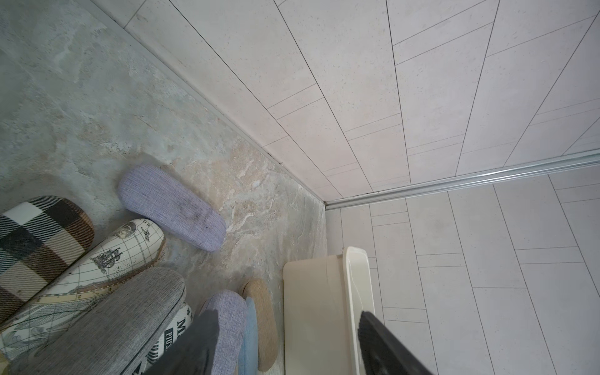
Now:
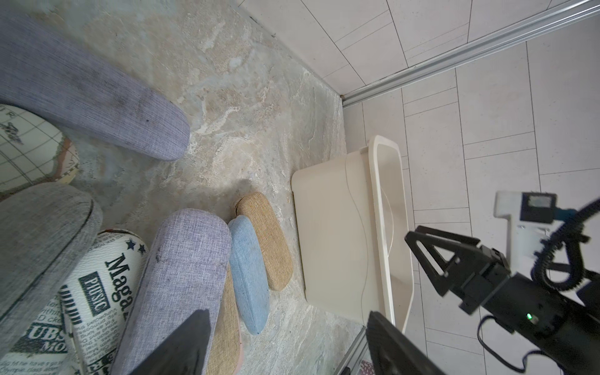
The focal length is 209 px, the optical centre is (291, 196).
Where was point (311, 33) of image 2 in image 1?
[306, 165]
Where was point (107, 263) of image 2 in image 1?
[177, 323]
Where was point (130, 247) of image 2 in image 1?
[188, 313]
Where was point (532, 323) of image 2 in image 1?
moved
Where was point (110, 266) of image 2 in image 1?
[178, 325]
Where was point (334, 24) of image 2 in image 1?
[322, 163]
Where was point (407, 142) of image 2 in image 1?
[375, 246]
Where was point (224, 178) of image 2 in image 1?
[237, 265]
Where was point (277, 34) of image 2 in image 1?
[284, 163]
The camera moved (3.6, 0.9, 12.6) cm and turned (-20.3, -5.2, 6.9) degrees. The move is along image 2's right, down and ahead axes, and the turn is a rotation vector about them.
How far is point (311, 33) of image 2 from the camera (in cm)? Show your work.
In image 1: (306, 165)
Lens distortion: small, but non-square pixels can throw off triangulation
Depth by eye ≈ 45.1 cm
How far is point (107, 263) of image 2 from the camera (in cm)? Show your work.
In image 1: (177, 323)
Lens distortion: small, but non-square pixels can throw off triangulation
Depth by eye ≈ 14.2 cm
